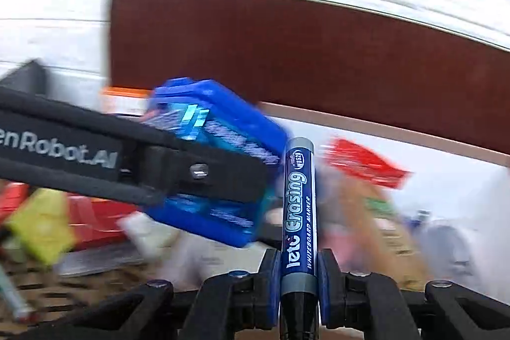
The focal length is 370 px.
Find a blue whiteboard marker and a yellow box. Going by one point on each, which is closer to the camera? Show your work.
Blue whiteboard marker: at (301, 214), depth ≈ 13.5 cm
Yellow box: at (42, 229), depth ≈ 31.1 cm
Comparison: 13.5 < 31.1
Answer: blue whiteboard marker
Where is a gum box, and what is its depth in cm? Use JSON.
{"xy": [221, 226], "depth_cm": 15.4}
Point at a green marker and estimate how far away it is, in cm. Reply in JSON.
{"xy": [4, 286], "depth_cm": 26.4}
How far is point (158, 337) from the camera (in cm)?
7.0
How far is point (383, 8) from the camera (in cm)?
37.7
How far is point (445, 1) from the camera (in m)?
0.361
